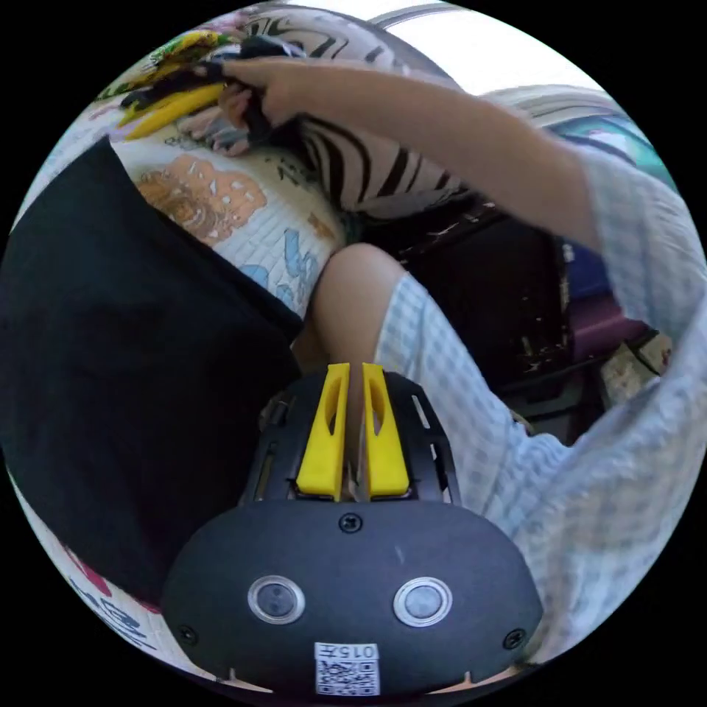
How much distance separates the camera from point (376, 184)? Answer: approximately 27.8 cm
Of point (267, 295) and point (346, 199), which sits deeper in the scene? Answer: point (346, 199)
How far would I have to move to get from point (188, 241) to point (440, 204) in a straight line? Answer: approximately 44.3 cm
